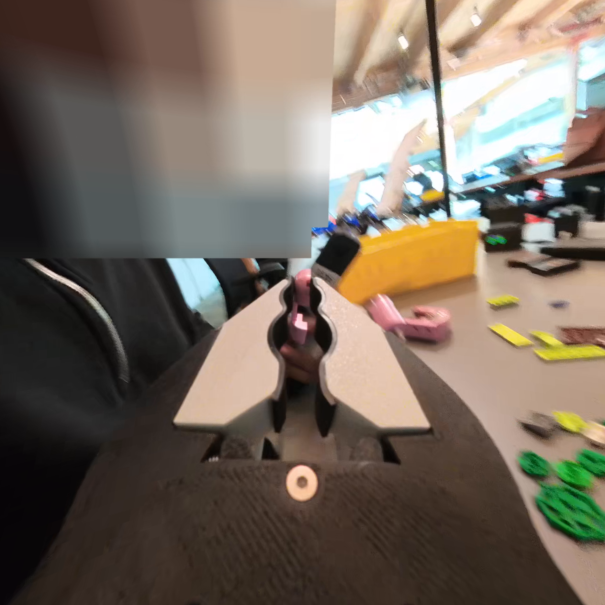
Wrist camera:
How far from the yellow bin located at (413, 258) is the pink brick build located at (426, 323)? Answer: around 21 cm
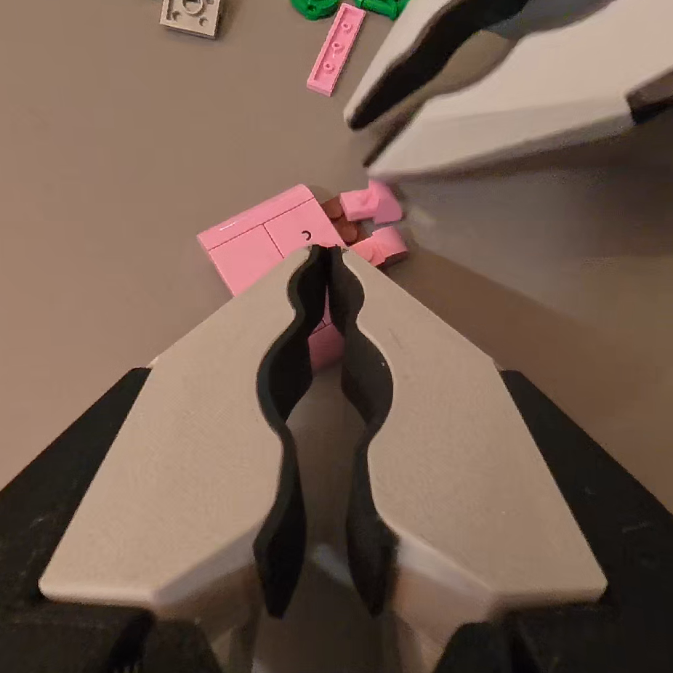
How far from the grey table located at (31, 172) is the point at (344, 363)? Answer: around 11 cm
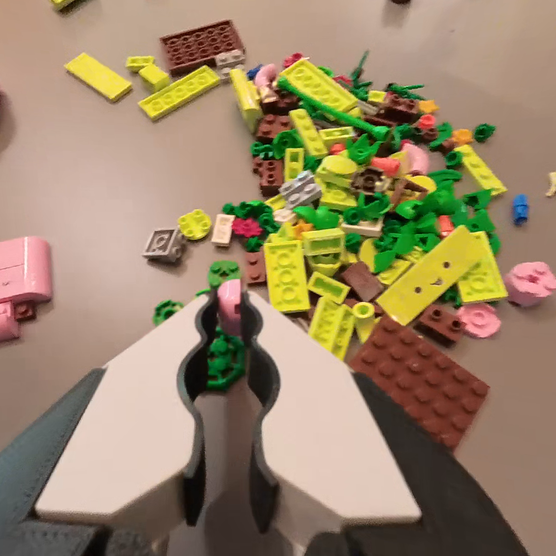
How far from the point at (376, 373) is the grey table located at (87, 186)? Answer: around 17 cm
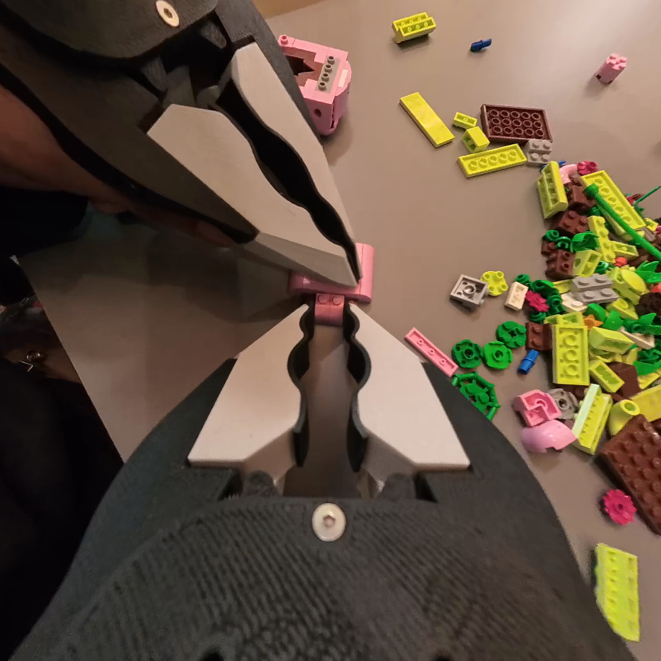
How far from the small pink brick assembly located at (361, 277) is the lime plate located at (617, 590)? Answer: around 19 cm
